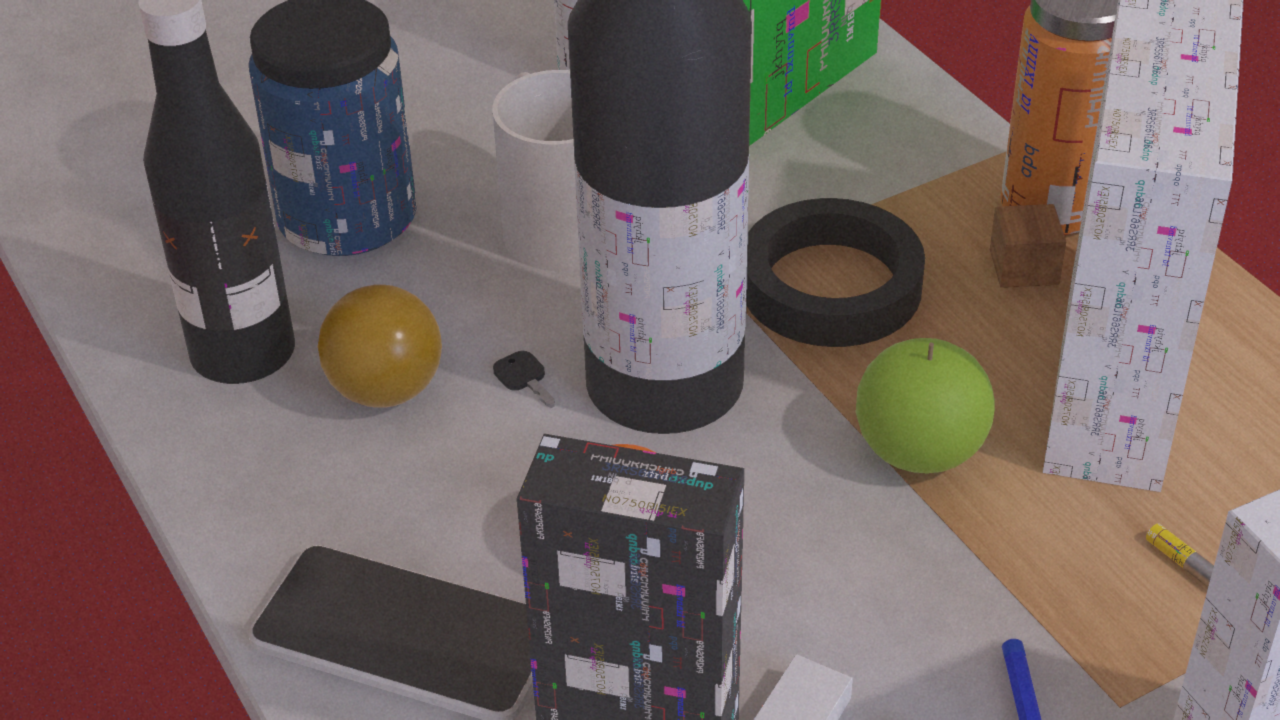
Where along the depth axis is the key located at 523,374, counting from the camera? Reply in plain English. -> I'd say 1109 millimeters.
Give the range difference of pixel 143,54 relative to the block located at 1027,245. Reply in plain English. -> Close to 218 millimeters.
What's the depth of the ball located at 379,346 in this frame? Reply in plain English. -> The ball located at 379,346 sits about 1051 millimeters away.
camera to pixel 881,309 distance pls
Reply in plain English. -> About 1113 millimeters from the camera.
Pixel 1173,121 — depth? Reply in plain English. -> Depth: 932 millimeters.
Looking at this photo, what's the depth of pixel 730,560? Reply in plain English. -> I'd estimate 817 millimeters.
